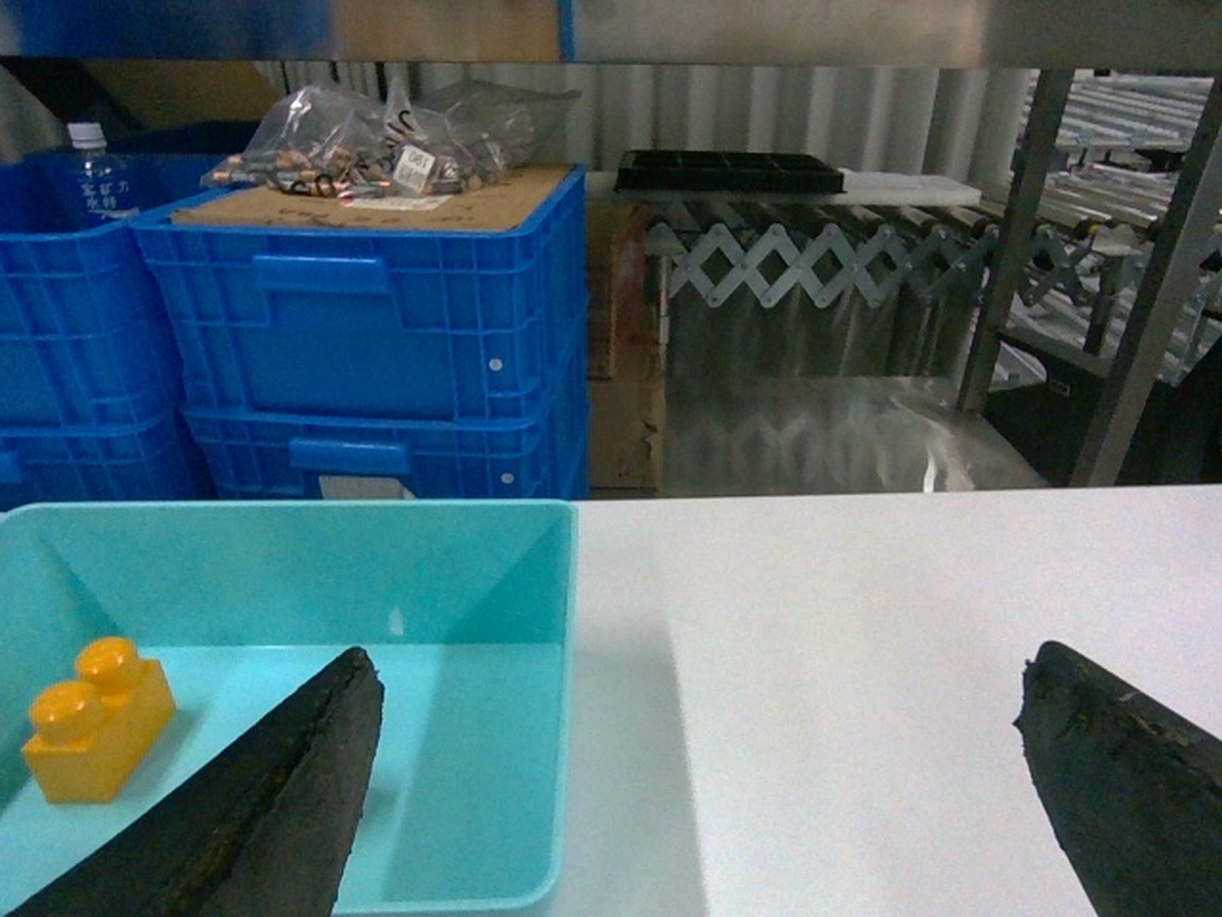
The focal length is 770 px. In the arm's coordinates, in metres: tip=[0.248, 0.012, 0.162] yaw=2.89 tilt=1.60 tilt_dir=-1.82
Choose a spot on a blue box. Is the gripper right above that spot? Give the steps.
Blue box: at (545, 633)
Where the gripper would land: below the image
Offset right in the image ≈ -0.055 m
Offset up in the image ≈ 0.287 m
Image right, in the arm's axes = (cos(yaw), sin(yaw)) = (cos(2.89), sin(2.89)) = (-0.969, 0.249)
Image up, in the arm's axes = (-sin(yaw), cos(yaw)) = (-0.249, -0.969)
Move = offset right × image right + offset up × image up = -0.055 × (-0.969, 0.249) + 0.287 × (-0.249, -0.969) = (-0.018, -0.292) m
Target = tip + move = (0.248, 0.012) + (-0.018, -0.292) = (0.230, -0.280) m
Length of the move = √((-0.018)² + (-0.292)²) = 0.293 m
Lined up (within 0.02 m)? 0.293 ≥ 0.02, so no
